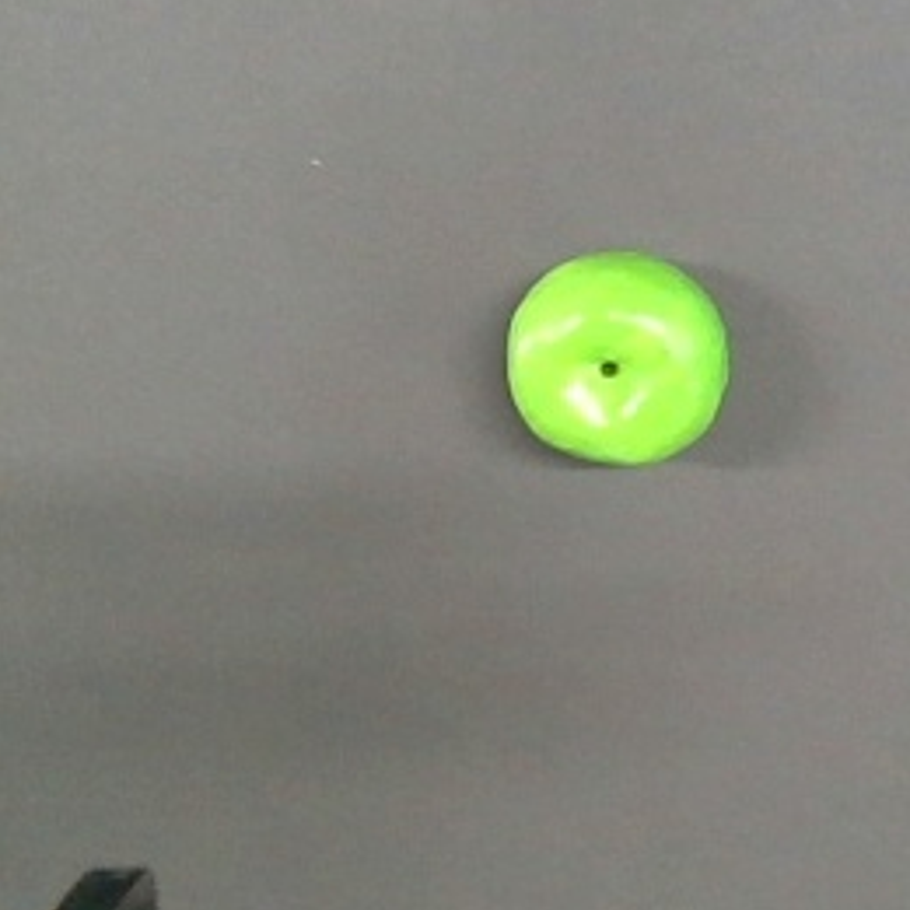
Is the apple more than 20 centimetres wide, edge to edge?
No

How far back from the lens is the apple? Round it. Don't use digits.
Forty-six centimetres

